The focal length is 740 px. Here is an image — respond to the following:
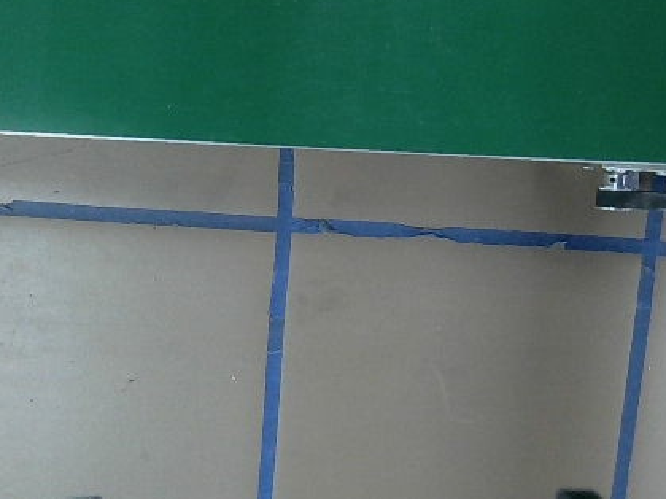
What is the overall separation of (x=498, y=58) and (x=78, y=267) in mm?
285

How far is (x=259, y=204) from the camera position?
1.549 ft

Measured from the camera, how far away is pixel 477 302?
492mm

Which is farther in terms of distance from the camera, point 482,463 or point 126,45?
point 482,463

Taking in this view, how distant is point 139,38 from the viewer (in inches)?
15.15

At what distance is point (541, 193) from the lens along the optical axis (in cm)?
48.5

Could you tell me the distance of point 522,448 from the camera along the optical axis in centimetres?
50.7

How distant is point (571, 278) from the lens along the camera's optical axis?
49.5 centimetres

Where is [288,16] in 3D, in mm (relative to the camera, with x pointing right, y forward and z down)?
(-24, 390, -123)

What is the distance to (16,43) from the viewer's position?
38.0cm

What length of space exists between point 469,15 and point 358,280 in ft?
0.581

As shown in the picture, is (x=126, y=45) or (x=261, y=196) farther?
(x=261, y=196)

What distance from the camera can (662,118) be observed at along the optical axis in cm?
41.1

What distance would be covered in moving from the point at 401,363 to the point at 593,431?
137 millimetres

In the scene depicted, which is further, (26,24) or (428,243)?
(428,243)

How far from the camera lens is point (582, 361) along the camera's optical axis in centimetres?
50.2

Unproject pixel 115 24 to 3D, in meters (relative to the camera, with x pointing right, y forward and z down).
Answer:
(-0.115, 0.383, -0.119)

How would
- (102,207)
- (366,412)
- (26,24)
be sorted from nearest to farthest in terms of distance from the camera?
(26,24) → (102,207) → (366,412)

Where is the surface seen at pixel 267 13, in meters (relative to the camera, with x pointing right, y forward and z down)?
(-0.034, 0.389, -0.125)

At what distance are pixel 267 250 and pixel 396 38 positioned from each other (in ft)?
0.517

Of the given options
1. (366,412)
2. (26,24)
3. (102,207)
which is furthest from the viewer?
(366,412)

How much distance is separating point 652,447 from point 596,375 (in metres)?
0.064

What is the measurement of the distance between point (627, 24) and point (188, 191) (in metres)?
0.268
